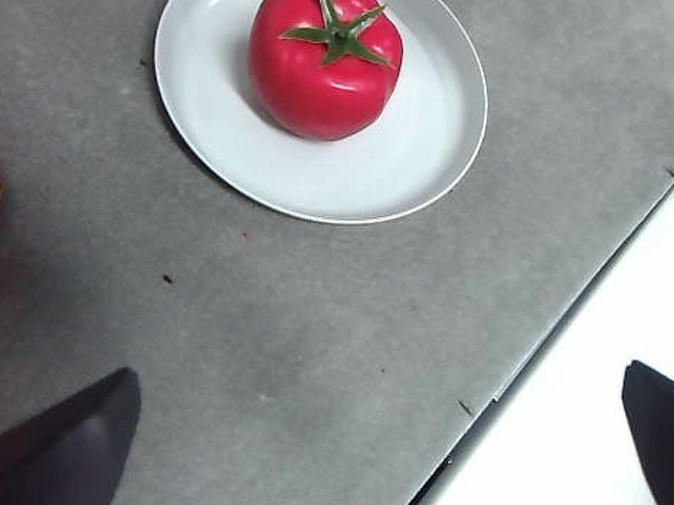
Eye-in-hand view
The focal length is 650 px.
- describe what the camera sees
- A red tomato with a green stem sits on a white plate on a grey surface, with dark gripper fingers at the lower left and right edges.
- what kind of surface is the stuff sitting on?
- It's a flat, mottled grey surface.
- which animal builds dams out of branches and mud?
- Beavers build dams out of branches and mud.
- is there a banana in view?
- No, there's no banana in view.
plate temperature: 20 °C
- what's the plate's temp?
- 20 °C
- How far is it from the spot at pixel (360,79) over to the spot at pixel (182,101) in metres?
- The distance separating the spot at pixel (360,79) and the spot at pixel (182,101) is roughly 0.095 m.
- Please tell me the depth of the spot at pixel (282,376) as seen from the camera. (Unit: metres)
- As far as I can tell, the spot at pixel (282,376) is 0.316 m from the camera.
